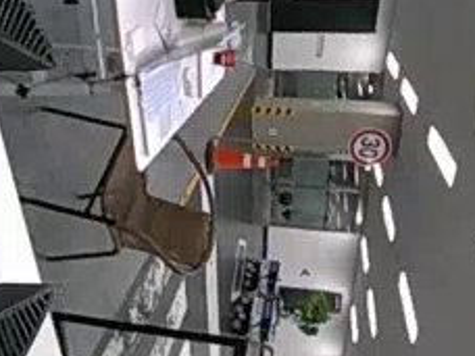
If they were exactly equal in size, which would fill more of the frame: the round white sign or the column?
The round white sign.
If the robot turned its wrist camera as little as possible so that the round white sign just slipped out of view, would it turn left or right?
Left.
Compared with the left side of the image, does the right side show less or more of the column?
More.
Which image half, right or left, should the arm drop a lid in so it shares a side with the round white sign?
Right.
